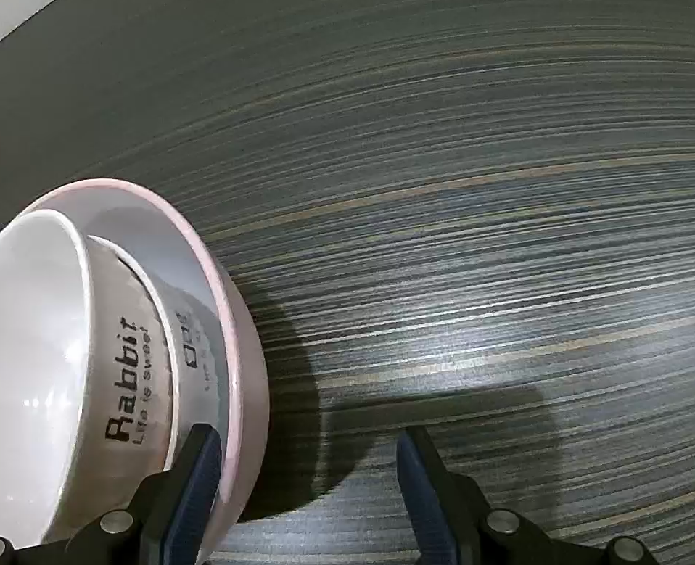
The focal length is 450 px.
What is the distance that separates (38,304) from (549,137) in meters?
0.234

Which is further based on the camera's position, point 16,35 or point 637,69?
point 16,35

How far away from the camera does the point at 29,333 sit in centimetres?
14.3

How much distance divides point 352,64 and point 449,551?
0.749ft

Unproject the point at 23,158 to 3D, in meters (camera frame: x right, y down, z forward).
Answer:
(-0.253, -0.106, 0.277)

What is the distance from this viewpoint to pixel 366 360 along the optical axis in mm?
179

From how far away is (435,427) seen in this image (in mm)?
166

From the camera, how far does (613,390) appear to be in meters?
0.156

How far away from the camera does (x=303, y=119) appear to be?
0.219 meters

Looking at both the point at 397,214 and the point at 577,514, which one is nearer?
the point at 577,514

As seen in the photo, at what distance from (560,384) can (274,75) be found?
21.4cm

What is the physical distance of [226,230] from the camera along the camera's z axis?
21.0 cm

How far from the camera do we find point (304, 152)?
0.698 ft

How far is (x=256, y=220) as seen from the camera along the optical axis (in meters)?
0.207

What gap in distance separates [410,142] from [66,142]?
0.792 ft

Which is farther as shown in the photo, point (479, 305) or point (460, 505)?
point (479, 305)

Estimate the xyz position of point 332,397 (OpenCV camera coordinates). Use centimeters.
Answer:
(-0.6, 4.7, 17.7)

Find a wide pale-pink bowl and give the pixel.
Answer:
[248, 381]
